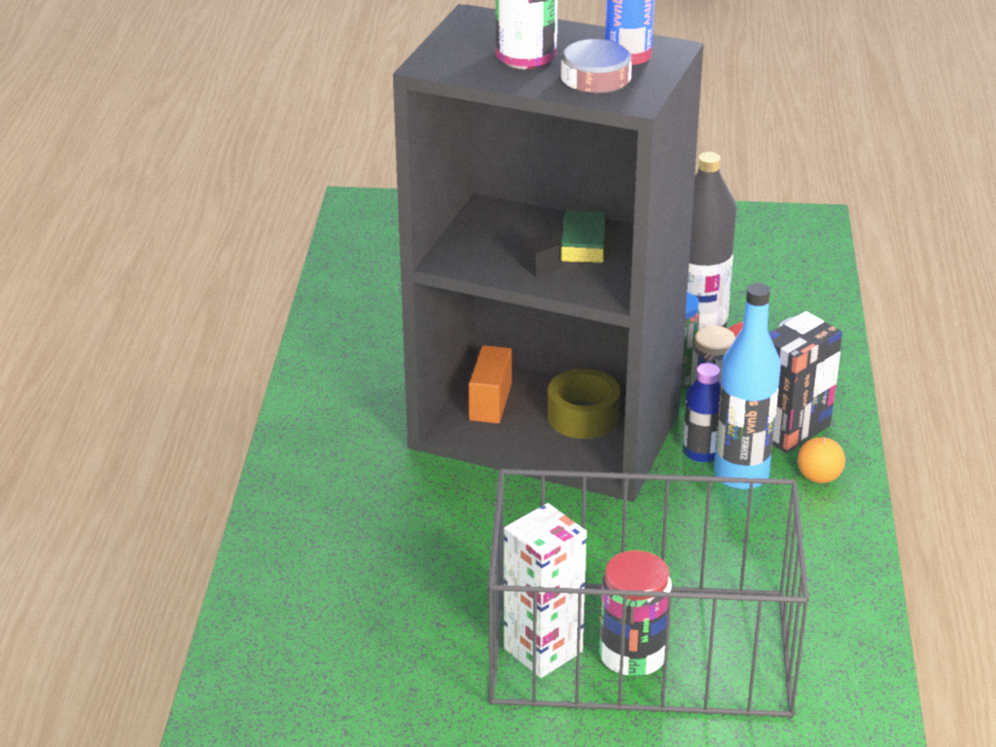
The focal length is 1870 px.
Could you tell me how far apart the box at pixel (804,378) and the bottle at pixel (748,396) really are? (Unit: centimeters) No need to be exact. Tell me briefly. Close to 13 centimeters.
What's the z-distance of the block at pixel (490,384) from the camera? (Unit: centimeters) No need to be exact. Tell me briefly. Maybe 262 centimeters.
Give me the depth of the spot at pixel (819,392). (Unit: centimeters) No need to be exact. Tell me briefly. Approximately 261 centimeters.
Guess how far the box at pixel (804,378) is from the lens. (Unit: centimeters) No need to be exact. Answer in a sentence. The box at pixel (804,378) sits about 257 centimeters away.
